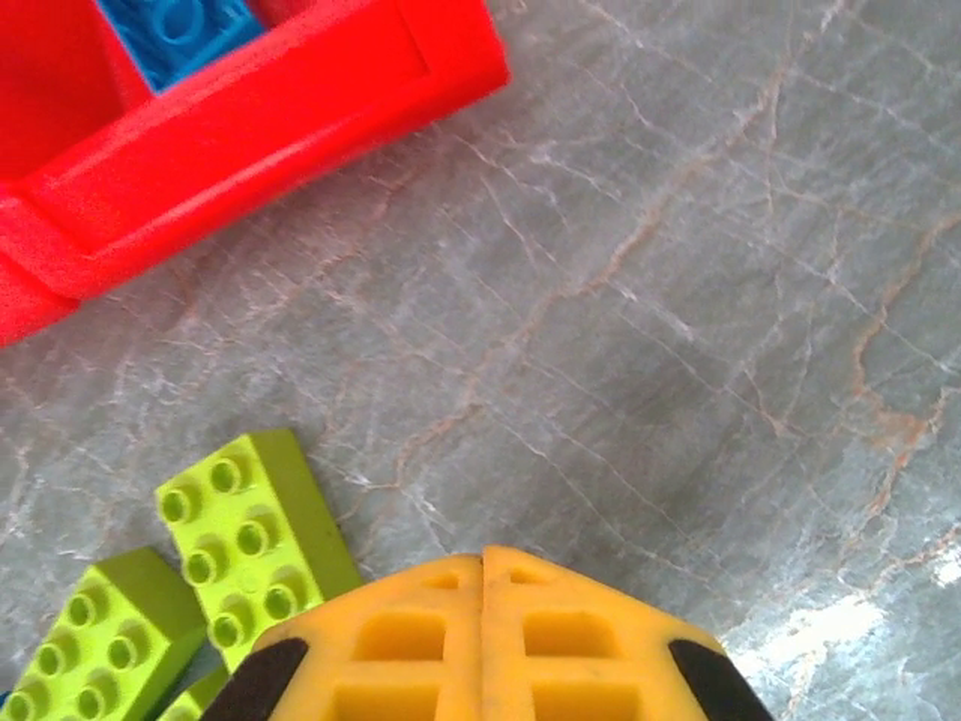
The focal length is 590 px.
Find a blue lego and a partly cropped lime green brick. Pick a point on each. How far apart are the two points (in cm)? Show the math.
Blue lego: at (171, 38), depth ≈ 14.8 cm
Partly cropped lime green brick: at (128, 630), depth ≈ 14.8 cm
Gap across the image ≈ 15.1 cm
Depth gap = 14.8 − 14.8 = 0.0 cm
Total distance = √(gap across the image² + depth gap²) = √(15.1² + 0.0²) = 15.1 cm
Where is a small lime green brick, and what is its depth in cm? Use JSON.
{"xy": [195, 699], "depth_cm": 14.3}
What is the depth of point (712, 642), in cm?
6.3
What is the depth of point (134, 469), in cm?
17.3
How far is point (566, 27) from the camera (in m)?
0.147
